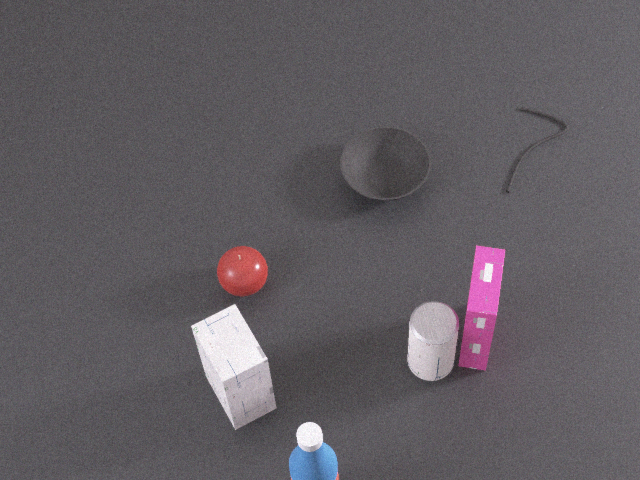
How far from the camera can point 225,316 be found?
1.46 meters

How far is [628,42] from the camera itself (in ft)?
6.20

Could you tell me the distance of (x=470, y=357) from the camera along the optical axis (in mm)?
1549

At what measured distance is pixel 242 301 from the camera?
165.0 cm

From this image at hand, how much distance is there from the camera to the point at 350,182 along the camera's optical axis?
1.72 metres

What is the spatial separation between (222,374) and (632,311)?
0.62m

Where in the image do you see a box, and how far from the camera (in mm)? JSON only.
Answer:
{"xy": [235, 366], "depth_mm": 1418}

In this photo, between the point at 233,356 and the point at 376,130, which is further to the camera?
the point at 376,130

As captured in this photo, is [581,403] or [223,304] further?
[223,304]

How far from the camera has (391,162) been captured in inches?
69.68

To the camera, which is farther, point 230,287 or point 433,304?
point 230,287

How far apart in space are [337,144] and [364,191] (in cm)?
11.2

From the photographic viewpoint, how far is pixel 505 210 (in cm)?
171.7

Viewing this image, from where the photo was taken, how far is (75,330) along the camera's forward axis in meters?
1.64

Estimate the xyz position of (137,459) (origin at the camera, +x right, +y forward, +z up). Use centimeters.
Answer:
(-25.1, 152.4, -30.2)

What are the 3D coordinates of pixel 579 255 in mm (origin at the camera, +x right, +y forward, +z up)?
(391, 1669, -23)

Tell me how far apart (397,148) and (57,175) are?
0.55m

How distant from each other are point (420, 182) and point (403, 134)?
0.09 m
